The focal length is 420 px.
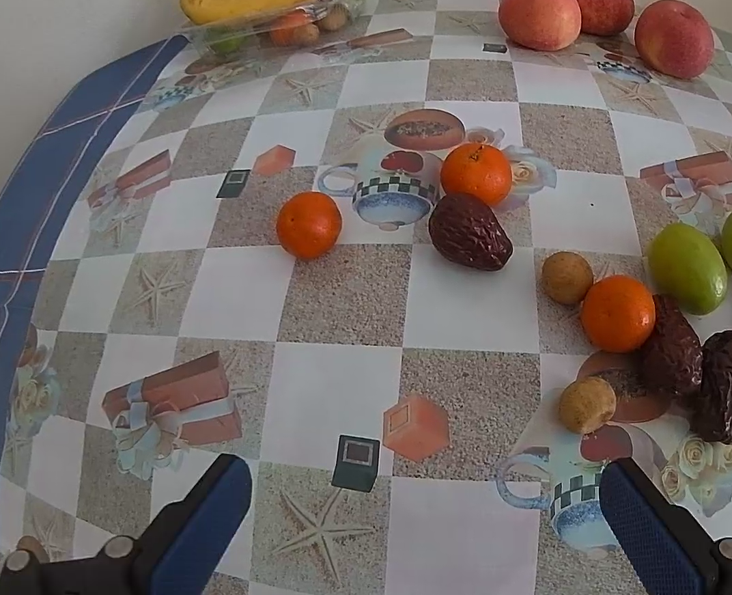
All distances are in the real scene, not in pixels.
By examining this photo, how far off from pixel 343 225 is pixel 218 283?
0.268 ft

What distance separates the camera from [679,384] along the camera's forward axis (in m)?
0.141

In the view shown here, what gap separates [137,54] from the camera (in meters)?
0.476

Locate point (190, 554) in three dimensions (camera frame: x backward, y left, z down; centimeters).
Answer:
(-7.2, 4.0, 5.3)

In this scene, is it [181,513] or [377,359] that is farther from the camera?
[377,359]

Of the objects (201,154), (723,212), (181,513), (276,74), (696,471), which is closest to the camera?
(181,513)

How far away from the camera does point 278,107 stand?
305 millimetres

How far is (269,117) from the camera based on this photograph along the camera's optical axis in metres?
0.301

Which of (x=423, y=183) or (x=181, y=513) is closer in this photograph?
(x=181, y=513)

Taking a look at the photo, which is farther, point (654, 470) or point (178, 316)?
point (178, 316)

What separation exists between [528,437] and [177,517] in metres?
0.147

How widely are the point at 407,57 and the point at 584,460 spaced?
31.9 cm

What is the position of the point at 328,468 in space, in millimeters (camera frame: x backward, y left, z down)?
(-180, 19, 77)

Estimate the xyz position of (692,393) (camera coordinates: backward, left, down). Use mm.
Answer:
(-142, -144, 41)

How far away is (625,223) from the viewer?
8.20 inches

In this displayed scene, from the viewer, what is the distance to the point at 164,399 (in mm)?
212

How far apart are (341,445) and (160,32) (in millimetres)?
609

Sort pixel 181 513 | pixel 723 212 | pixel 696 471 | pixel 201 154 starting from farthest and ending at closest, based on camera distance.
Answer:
pixel 201 154 > pixel 723 212 > pixel 696 471 > pixel 181 513

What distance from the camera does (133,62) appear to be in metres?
0.464

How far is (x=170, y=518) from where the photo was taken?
0.249 ft

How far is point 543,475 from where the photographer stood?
0.158 m

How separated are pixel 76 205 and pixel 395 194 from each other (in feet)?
0.976

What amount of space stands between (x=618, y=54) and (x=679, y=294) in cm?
26.7
